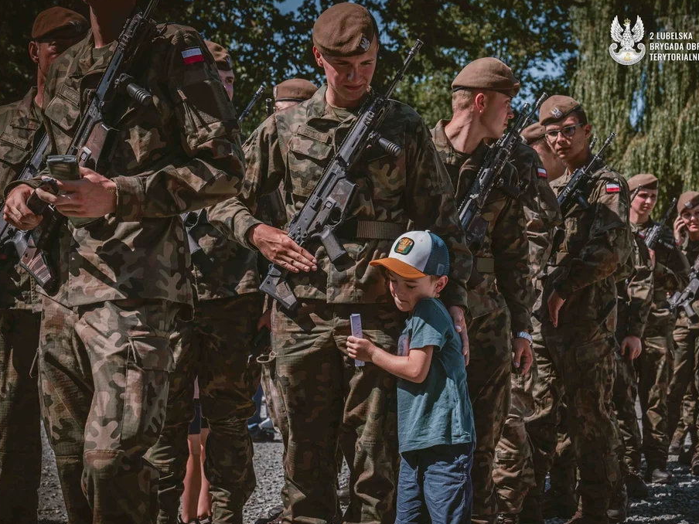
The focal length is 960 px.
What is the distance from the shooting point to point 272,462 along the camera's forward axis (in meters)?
8.69

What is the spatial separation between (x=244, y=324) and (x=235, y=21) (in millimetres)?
9858

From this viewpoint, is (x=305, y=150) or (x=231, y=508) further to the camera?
(x=231, y=508)

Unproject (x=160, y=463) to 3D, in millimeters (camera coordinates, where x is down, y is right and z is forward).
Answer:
(1040, -976, 4944)

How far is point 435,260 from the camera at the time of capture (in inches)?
154

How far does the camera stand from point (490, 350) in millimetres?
4903

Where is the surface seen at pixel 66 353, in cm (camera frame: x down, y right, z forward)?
(31, -95, 320)

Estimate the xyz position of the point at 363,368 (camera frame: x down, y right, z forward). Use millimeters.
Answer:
(425, 54, 3828)

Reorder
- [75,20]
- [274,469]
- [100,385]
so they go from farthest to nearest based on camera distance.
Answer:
[274,469] → [75,20] → [100,385]

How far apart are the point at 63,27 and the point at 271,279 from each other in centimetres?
168

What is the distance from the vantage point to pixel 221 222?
4318 mm

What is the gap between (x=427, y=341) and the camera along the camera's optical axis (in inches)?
152

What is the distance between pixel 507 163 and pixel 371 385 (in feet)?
5.83

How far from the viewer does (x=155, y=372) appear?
3.07 meters

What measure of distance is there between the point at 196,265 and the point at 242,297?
0.31m

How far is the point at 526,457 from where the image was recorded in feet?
18.4

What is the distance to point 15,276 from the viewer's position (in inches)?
172

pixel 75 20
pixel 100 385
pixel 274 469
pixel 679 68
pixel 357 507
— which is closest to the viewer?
pixel 100 385

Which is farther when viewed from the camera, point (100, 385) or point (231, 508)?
point (231, 508)

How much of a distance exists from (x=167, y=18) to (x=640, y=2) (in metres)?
12.2

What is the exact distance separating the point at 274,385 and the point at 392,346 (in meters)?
0.54

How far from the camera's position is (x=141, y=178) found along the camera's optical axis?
3105 mm
